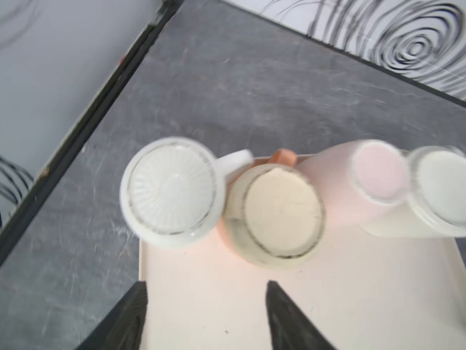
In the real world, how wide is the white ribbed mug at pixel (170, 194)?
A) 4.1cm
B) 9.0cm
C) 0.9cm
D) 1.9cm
B
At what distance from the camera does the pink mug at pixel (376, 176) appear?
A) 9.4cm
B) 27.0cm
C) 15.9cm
C
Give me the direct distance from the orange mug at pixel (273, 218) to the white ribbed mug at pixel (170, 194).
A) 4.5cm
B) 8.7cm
B
